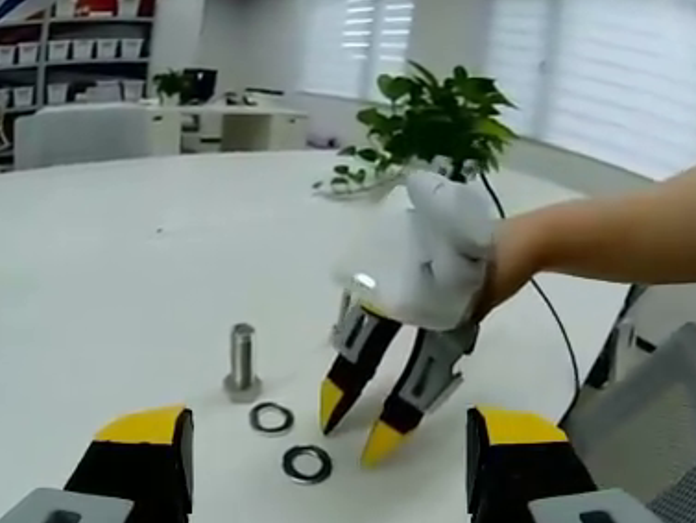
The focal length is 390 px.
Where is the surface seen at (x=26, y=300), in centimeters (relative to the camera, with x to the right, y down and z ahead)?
(-36.8, 5.1, 33.7)

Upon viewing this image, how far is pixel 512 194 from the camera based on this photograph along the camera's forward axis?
119.1 centimetres

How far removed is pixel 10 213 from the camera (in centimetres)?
52.8

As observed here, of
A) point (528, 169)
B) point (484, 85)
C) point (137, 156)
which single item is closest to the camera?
point (484, 85)

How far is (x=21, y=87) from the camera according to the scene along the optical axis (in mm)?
2555

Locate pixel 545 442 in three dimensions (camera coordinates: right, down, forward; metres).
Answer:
(0.051, 0.047, 0.084)

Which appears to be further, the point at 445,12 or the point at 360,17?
the point at 360,17

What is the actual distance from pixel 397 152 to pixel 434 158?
9.2 centimetres

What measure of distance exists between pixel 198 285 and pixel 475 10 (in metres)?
2.870

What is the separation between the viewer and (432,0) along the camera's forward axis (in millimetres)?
2561

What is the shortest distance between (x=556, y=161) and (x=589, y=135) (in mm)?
287

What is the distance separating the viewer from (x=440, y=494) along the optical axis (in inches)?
9.71

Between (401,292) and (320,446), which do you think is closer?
(401,292)

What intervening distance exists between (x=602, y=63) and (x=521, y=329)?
227.3 cm

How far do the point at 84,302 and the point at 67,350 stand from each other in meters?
0.088

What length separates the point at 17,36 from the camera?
239.6 centimetres

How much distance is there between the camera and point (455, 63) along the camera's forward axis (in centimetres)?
256.2

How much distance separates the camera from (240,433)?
0.890 feet

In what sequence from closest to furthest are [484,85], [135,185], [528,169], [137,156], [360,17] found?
[135,185], [484,85], [137,156], [528,169], [360,17]

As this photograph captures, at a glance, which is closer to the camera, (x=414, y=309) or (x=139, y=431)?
(x=139, y=431)

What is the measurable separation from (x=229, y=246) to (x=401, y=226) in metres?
0.433

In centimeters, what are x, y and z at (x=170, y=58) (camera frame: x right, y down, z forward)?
(-212.8, -246.8, 393.2)

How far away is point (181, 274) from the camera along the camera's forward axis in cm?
46.9
